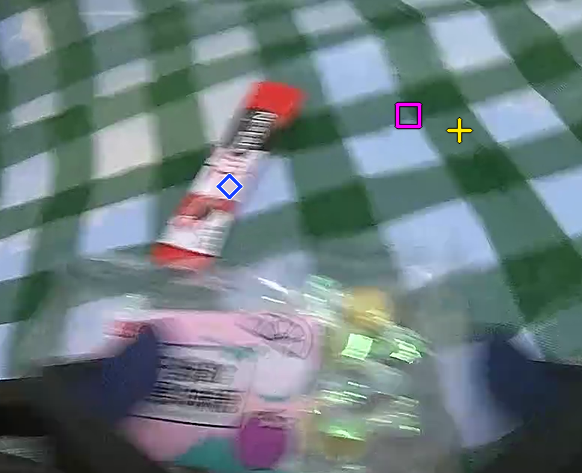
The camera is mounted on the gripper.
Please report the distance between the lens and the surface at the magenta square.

Its depth is about 242 mm.

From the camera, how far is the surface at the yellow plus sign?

I'd say 227 mm.

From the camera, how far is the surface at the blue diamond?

Its depth is about 230 mm.

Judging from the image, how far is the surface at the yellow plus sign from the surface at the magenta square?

They're about 26 mm apart.

